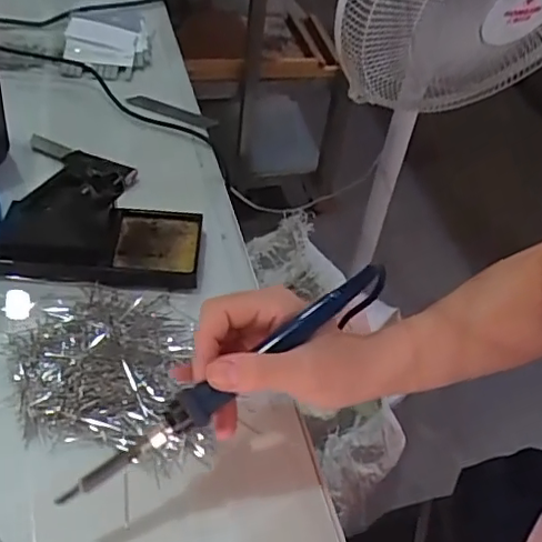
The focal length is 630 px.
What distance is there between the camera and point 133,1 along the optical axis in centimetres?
84.7

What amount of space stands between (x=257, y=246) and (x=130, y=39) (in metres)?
0.395

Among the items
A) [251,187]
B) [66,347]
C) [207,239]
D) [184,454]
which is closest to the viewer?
[184,454]

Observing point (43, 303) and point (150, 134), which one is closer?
point (43, 303)

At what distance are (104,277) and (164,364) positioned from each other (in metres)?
0.094

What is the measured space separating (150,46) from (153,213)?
0.340m

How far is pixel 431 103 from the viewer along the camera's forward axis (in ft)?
3.185

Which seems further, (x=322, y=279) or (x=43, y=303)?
(x=322, y=279)

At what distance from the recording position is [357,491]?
84.5 cm

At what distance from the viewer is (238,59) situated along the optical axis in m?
1.457

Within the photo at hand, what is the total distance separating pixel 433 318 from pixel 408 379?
2.07 inches

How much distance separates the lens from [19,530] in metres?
0.355

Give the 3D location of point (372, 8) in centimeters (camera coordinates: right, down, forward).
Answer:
(11.5, -29.9, 72.2)

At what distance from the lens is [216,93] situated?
1.488 metres

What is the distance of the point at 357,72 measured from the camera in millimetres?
836

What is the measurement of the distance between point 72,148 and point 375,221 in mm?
748

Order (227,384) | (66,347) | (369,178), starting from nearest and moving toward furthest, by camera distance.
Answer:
(227,384)
(66,347)
(369,178)

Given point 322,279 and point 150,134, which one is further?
point 322,279

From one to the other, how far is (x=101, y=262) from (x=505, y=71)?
0.745 m

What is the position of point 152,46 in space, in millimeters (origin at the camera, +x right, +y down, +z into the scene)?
(-148, -281, 787)

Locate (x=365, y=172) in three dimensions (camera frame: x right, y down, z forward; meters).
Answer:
(0.192, -0.199, 1.281)

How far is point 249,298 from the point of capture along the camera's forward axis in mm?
368

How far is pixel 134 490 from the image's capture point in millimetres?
379
